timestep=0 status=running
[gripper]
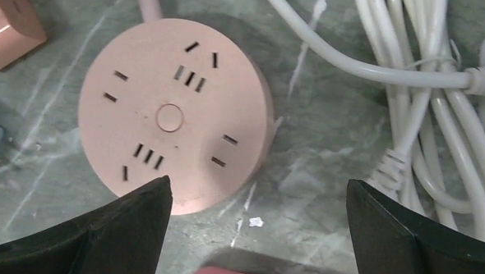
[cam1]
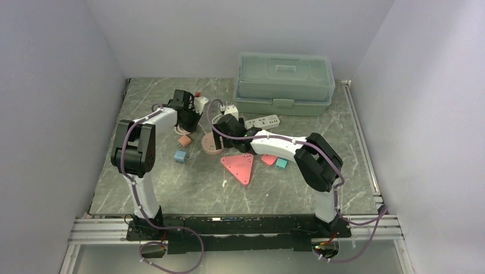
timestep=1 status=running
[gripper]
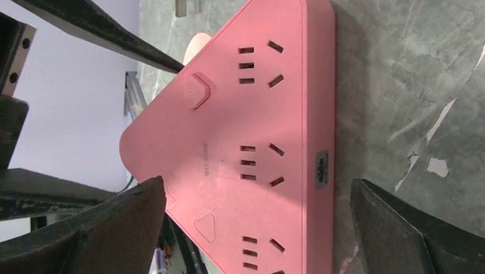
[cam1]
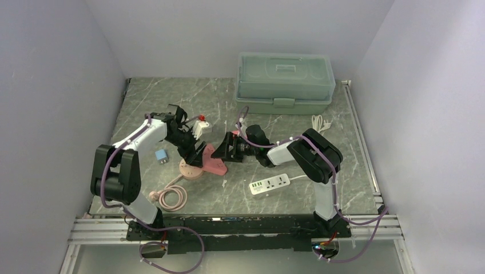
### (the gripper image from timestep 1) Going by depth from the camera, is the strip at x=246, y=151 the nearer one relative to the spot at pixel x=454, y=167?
No

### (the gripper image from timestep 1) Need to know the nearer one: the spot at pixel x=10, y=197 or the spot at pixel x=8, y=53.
spot at pixel x=10, y=197

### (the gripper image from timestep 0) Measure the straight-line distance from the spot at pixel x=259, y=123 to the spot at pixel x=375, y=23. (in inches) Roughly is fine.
3

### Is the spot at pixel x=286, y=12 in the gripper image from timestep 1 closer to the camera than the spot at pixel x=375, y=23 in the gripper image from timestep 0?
Yes

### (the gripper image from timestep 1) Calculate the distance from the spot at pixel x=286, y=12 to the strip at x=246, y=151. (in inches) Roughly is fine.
2

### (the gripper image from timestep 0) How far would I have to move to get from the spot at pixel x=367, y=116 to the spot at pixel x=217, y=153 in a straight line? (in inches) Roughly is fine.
3

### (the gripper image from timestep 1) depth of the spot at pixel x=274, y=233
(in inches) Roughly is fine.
6

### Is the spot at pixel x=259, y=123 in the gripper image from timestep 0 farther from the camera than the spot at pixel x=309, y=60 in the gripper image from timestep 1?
Yes

